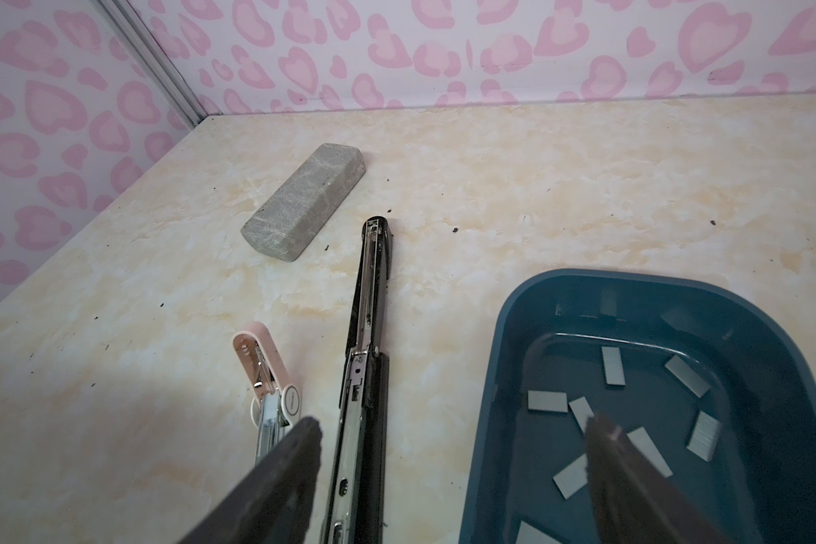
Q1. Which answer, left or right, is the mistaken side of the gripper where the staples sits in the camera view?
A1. left

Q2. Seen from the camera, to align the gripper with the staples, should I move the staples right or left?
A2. left

